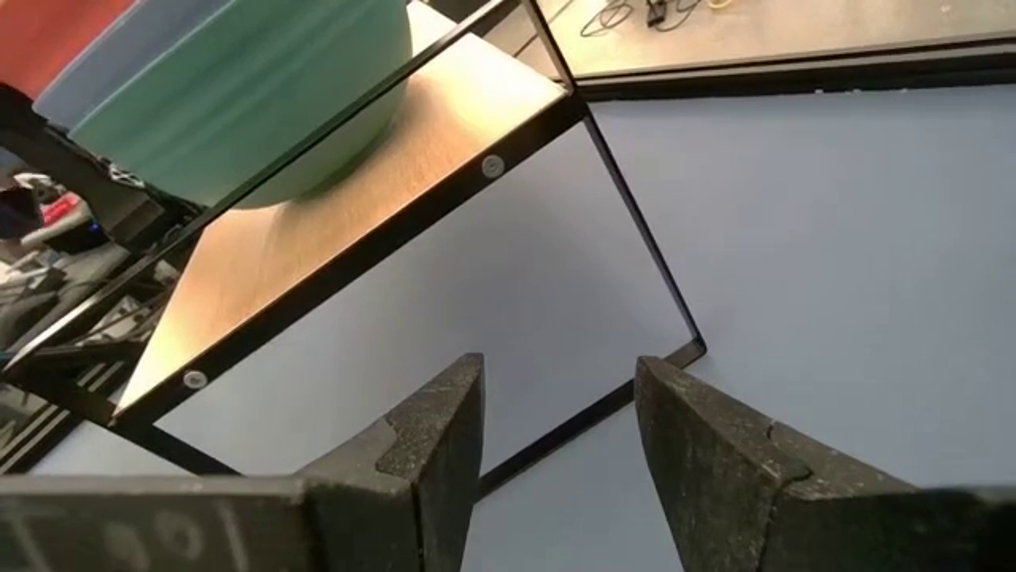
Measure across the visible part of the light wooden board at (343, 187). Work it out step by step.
Actual size ~ 20.4 cm
Endpoints: (164, 315), (518, 63)
Size in the image = sqrt((518 - 164)**2 + (315 - 63)**2) = 435 px
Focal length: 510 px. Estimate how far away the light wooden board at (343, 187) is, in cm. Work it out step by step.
Distance from the camera = focal length * actual size / size in the image = 510 * 20.4 / 435 = 23.9 cm
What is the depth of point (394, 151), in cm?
22.6
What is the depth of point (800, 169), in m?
0.32
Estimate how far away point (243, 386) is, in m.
0.48
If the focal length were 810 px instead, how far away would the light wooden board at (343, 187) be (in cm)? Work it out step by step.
Distance from the camera = focal length * actual size / size in the image = 810 * 20.4 / 435 = 38.0 cm
